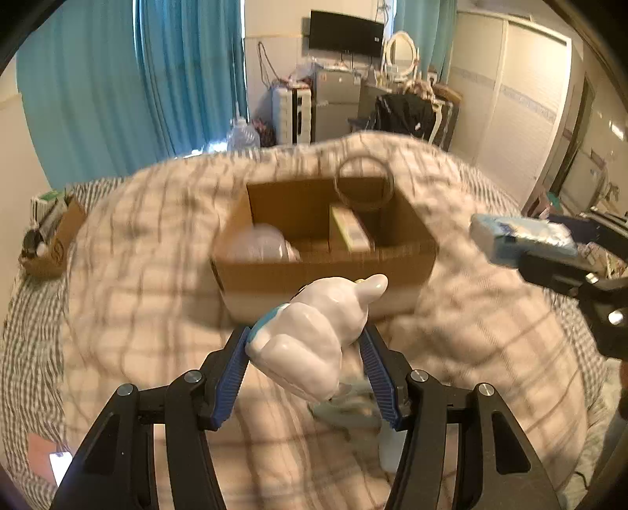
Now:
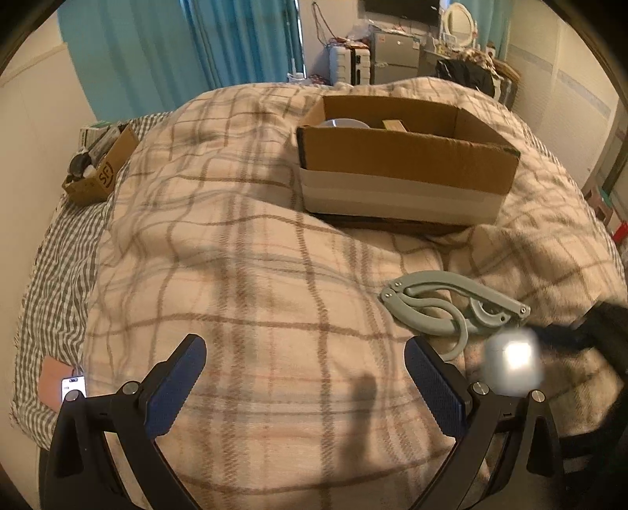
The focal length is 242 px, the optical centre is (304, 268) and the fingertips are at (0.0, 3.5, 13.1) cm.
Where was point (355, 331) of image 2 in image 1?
[276, 441]
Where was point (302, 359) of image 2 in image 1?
[232, 468]
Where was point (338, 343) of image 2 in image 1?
[263, 452]
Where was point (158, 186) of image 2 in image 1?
[103, 296]
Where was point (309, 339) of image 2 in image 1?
[237, 453]
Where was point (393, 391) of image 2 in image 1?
[314, 475]
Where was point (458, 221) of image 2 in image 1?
[377, 313]
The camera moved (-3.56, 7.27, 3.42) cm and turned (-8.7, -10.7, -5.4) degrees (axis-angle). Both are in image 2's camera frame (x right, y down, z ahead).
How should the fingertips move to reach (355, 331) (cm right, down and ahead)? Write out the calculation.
In image 1: (276, 441)
Lens distortion: too large to triangulate
Depth by eye ≈ 14.7 cm
Right of the camera ≈ 3.2 cm
Down from the camera ≈ 4.0 cm
Offset = (right, down, depth) − fingertips = (3.2, 4.0, 14.7) − (0.0, 3.5, 13.1) = (3.2, 0.5, 1.6) cm
Is that point where the fingertips would close? maybe
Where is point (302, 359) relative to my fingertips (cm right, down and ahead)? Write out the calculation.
In image 1: (232, 468)
Lens distortion: too large to triangulate
Depth by eye ≈ 12.2 cm
Right of the camera ≈ -0.2 cm
Down from the camera ≈ 4.8 cm
Offset = (right, down, depth) − fingertips = (-0.2, 4.8, 12.2) − (0.0, 3.5, 13.1) = (-0.2, 1.3, -0.9) cm
Is that point where the fingertips would close? maybe
